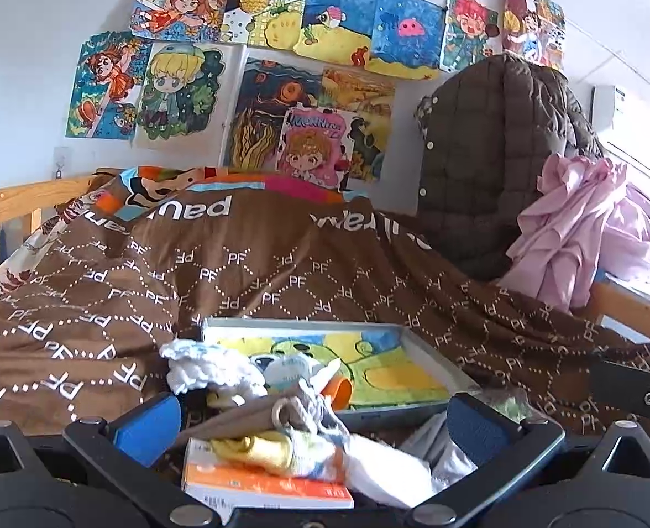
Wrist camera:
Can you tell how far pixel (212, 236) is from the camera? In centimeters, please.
About 78.9 cm
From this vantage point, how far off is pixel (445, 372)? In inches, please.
About 23.3 in
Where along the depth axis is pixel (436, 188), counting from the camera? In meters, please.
About 1.110 m
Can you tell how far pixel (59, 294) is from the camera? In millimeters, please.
About 488 mm
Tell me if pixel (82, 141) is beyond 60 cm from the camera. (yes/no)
Yes
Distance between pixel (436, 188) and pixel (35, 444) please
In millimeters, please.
About 1134 mm
